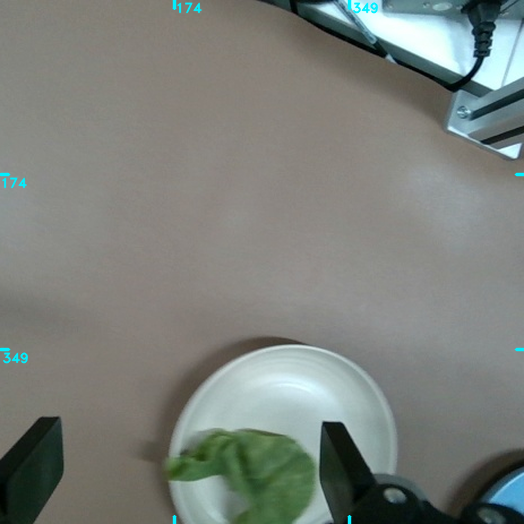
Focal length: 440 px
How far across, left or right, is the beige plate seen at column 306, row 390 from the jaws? Right 8.7 cm
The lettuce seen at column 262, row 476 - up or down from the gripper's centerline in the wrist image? Down
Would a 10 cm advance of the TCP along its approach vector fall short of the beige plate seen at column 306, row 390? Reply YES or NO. YES
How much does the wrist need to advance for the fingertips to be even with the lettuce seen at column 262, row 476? 20.0 cm
